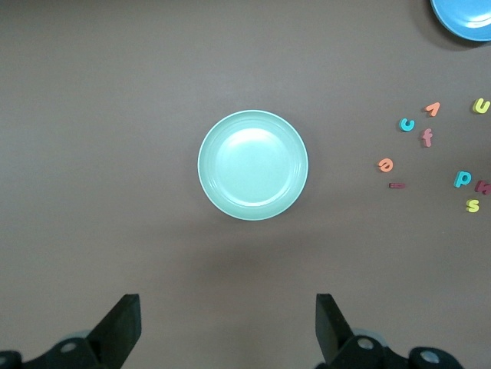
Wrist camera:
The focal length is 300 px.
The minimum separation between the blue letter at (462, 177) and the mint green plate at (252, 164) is 289 millimetres.
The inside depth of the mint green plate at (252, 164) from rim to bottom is 19 millimetres.
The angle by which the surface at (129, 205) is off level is 0°.
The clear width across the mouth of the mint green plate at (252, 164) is 188 millimetres.
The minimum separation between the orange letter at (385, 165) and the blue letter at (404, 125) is 57 millimetres.
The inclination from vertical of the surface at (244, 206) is 65°.
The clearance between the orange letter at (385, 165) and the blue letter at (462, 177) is 124 millimetres.
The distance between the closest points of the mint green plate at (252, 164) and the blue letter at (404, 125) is 183 millimetres.
